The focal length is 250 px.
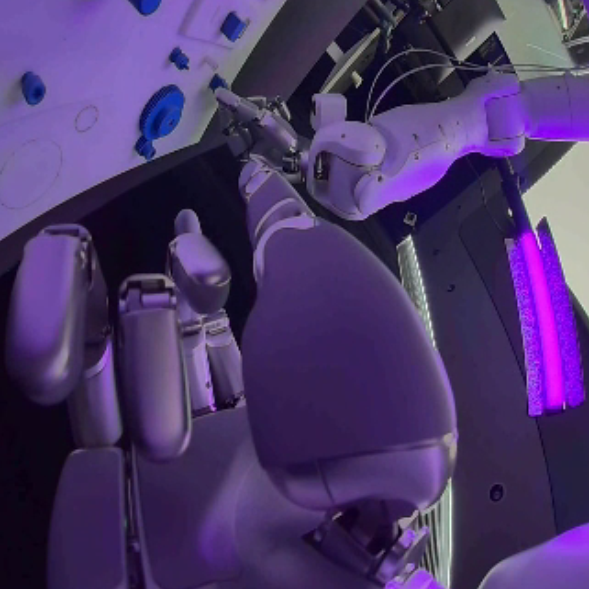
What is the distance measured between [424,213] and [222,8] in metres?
2.947

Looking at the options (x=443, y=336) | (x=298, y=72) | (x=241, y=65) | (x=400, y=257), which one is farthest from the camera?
(x=400, y=257)

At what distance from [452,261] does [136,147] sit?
2.395 m

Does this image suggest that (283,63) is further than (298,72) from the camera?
No

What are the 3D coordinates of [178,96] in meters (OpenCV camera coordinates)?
(-0.125, -0.177, 0.219)

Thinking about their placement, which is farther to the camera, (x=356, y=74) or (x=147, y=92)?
(x=356, y=74)

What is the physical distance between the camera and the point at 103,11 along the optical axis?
8.1 centimetres

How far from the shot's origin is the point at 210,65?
232 mm

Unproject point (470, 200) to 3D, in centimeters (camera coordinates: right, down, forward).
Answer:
(193.5, -74.3, 226.0)

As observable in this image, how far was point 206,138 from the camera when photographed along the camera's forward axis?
428mm

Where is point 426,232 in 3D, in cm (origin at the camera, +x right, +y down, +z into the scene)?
(147.9, -51.6, 253.1)

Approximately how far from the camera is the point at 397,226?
2.662 m

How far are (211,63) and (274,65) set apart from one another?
0.231m

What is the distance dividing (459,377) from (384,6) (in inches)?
70.47

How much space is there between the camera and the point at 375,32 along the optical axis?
1.163 metres

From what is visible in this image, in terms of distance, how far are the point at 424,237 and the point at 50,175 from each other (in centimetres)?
290.6

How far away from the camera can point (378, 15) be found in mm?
1074

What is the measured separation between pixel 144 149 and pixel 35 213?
0.139 meters

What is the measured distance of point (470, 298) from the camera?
164.9 centimetres

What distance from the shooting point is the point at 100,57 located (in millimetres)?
106

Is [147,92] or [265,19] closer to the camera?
[147,92]

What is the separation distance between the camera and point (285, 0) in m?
0.242

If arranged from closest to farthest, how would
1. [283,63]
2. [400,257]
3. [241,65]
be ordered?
[241,65]
[283,63]
[400,257]
